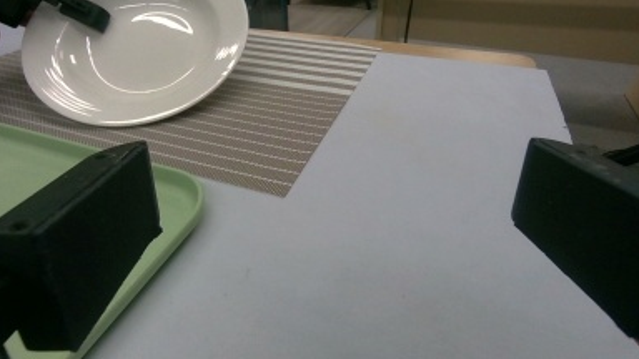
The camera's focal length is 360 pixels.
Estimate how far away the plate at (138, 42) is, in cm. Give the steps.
Actual span ≈ 20.7 cm
Opposite edges: (22, 43), (245, 43)
Apparent span = 245 - 22 = 223 px
Distance = focal length * actual span / apparent span = 360 * 20.7 / 223 = 33.4 cm
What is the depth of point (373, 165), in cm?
26.1
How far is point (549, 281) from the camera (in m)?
0.179
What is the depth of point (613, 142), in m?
1.544
